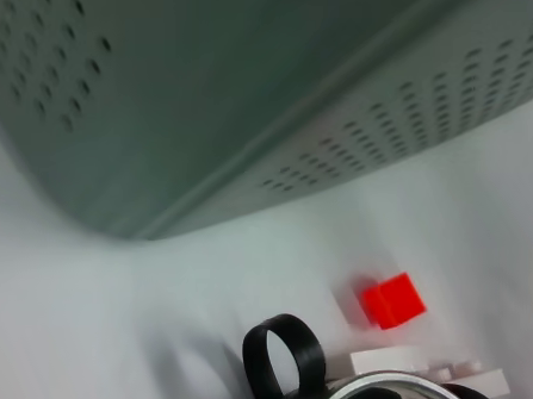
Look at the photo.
Prompt: Would you mind estimating how wide the red cube is (metres)?
Response: 0.019 metres

Prompt: How far is the storage bin seen at (240, 45) from the red cube seen at (392, 299) (metres)?
Response: 0.168 metres

Prompt: Estimate the distance from the camera to the storage bin. Answer in metres.
Response: 0.133 metres

